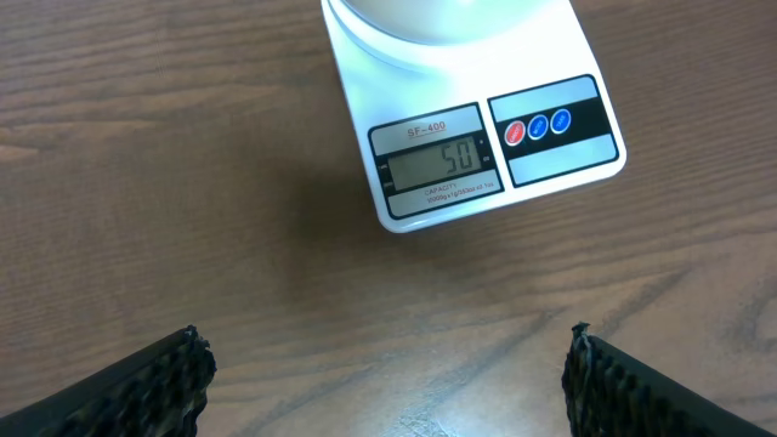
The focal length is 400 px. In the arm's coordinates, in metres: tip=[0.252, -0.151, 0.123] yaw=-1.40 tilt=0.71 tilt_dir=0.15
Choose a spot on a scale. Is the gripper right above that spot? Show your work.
Scale: pixel (487, 129)
Where the gripper would land: (385, 337)
Error right in the image: about 0.057 m
Error up in the image: about 0.118 m
Image right, in the arm's axes = (cos(yaw), sin(yaw)) = (cos(-1.40), sin(-1.40)) = (0.170, -0.985)
Image up, in the arm's axes = (-sin(yaw), cos(yaw)) = (0.985, 0.170)
Move = error right * image right + error up * image up = 0.057 * (0.170, -0.985) + 0.118 * (0.985, 0.170) = (0.126, -0.036) m
Target = tip + move = (0.252, -0.151) + (0.126, -0.036) = (0.378, -0.187) m
Length of the move = sqrt(0.126^2 + (-0.036)^2) = 0.131 m
Lined up (within 0.02 m)? 0.131 >= 0.02, so no
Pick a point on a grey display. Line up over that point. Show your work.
Grey display: pixel (446, 159)
Where the gripper would land: (385, 337)
Error right in the image: about 0.033 m
Error up in the image: about 0.099 m
Image right, in the arm's axes = (cos(yaw), sin(yaw)) = (cos(-1.40), sin(-1.40)) = (0.170, -0.985)
Image up, in the arm's axes = (-sin(yaw), cos(yaw)) = (0.985, 0.170)
Move = error right * image right + error up * image up = 0.033 * (0.170, -0.985) + 0.099 * (0.985, 0.170) = (0.103, -0.016) m
Target = tip + move = (0.252, -0.151) + (0.103, -0.016) = (0.355, -0.167) m
Length of the move = sqrt(0.103^2 + (-0.016)^2) = 0.104 m
Already lined up (within 0.02 m)? 0.104 >= 0.02, so no
